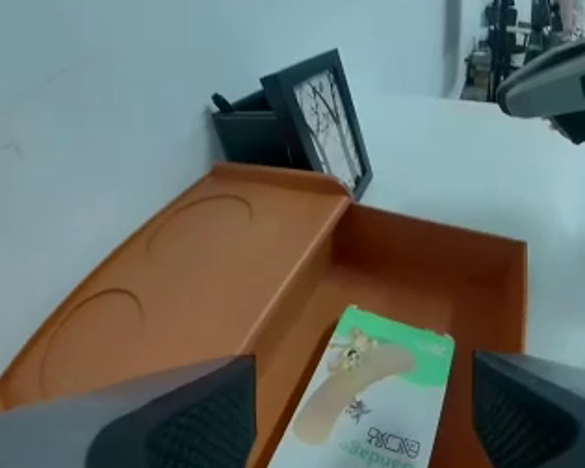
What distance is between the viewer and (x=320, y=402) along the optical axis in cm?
14.7

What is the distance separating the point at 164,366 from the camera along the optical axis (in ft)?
0.484

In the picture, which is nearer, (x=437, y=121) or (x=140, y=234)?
(x=140, y=234)

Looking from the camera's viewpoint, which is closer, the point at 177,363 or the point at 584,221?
the point at 177,363

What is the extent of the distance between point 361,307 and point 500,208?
20.4 centimetres

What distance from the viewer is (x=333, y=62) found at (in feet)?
0.838

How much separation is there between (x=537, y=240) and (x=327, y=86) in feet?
0.877

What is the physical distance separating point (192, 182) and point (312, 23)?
0.307 m

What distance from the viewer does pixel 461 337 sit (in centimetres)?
16.7

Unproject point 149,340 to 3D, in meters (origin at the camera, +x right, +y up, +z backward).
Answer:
(-0.086, -0.062, -0.161)

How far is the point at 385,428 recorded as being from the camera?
12.7 cm

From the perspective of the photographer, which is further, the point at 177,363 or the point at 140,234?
the point at 140,234

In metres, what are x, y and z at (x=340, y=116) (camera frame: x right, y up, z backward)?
(0.047, 0.126, -0.281)

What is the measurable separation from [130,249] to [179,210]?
52mm

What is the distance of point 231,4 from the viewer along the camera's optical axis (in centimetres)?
25.9

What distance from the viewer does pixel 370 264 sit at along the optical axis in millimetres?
233

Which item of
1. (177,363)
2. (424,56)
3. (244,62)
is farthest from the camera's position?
(424,56)

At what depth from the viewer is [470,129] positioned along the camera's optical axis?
1.307 ft

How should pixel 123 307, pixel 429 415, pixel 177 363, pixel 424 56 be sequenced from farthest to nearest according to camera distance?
pixel 424 56 > pixel 123 307 > pixel 177 363 > pixel 429 415

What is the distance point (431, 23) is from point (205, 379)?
150.1cm

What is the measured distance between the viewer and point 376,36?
553mm

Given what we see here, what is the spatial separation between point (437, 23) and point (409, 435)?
1660mm

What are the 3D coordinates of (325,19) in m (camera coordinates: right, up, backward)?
(0.036, 0.351, -0.392)
